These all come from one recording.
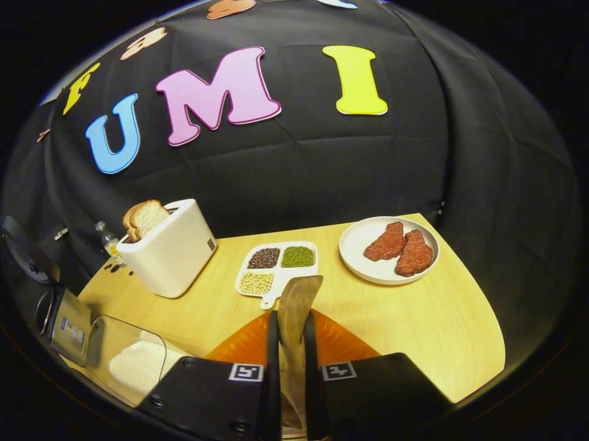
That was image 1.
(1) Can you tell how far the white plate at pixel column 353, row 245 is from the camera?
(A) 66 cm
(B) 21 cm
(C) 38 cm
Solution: C
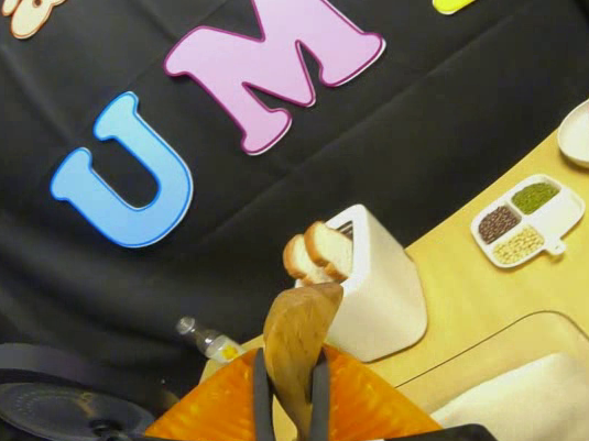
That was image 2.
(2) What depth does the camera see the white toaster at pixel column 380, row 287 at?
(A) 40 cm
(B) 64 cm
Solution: A
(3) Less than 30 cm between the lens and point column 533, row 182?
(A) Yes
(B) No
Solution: B
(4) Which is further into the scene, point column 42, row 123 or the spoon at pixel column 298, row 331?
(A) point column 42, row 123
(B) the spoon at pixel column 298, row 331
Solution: A
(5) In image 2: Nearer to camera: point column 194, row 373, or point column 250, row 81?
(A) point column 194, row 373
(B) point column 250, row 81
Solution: B
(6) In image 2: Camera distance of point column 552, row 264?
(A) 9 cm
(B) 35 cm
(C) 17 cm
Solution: B
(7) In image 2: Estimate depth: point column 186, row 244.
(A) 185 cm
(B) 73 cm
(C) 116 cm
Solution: B
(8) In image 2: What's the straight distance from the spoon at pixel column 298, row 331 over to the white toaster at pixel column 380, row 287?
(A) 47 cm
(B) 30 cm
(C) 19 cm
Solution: B
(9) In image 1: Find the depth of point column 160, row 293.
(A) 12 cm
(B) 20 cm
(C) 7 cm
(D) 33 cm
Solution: D
